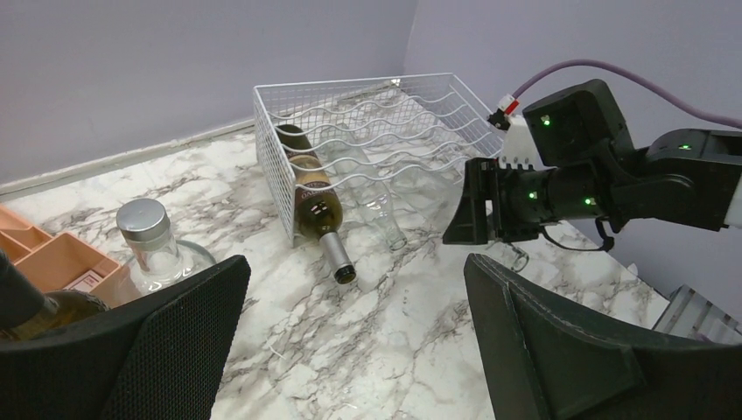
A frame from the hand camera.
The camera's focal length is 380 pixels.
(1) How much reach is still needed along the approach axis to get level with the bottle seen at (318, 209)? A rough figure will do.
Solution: Roughly 27 centimetres ahead of the tips.
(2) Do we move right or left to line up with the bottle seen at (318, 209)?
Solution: That's left.
